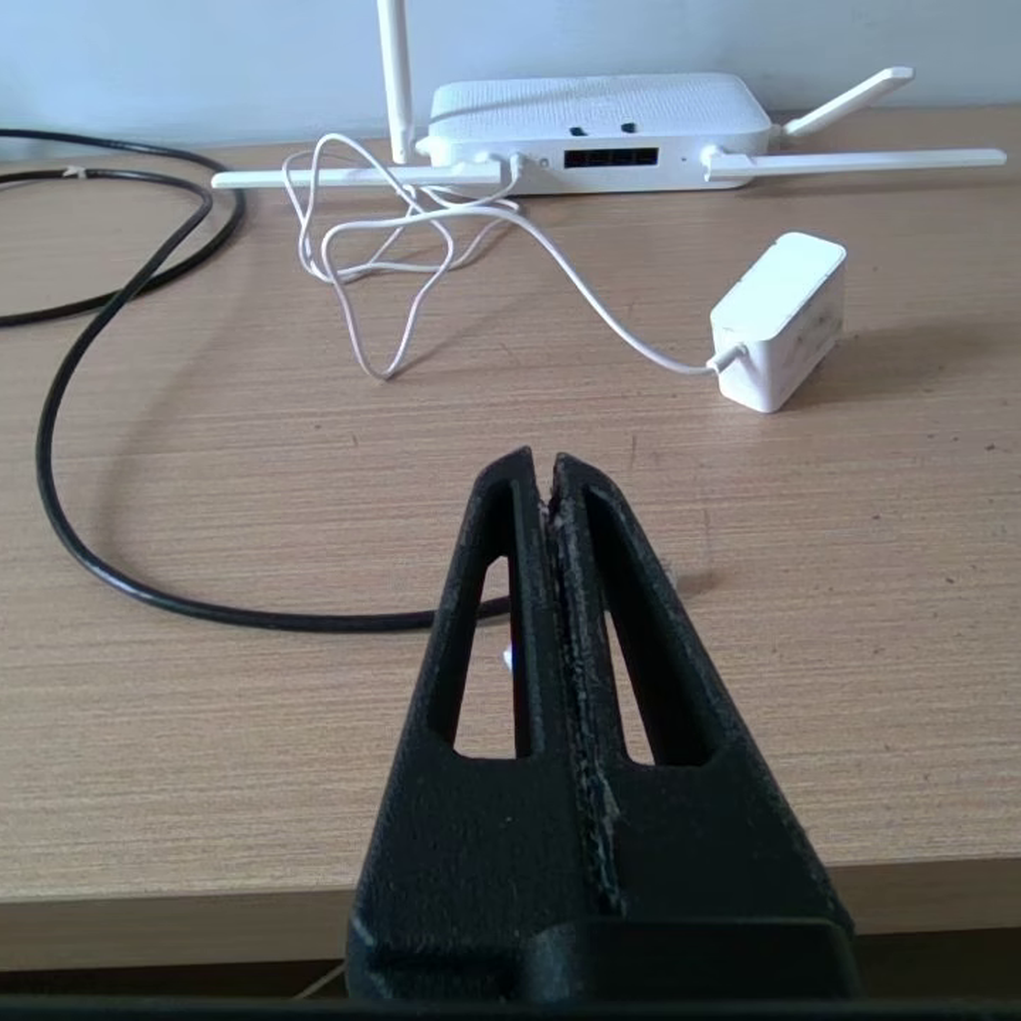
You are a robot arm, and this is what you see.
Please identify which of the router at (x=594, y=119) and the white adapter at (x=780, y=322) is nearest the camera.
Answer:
The white adapter
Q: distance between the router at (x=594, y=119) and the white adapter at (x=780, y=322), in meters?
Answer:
0.286 m
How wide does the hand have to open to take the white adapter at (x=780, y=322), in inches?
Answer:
2.8 in
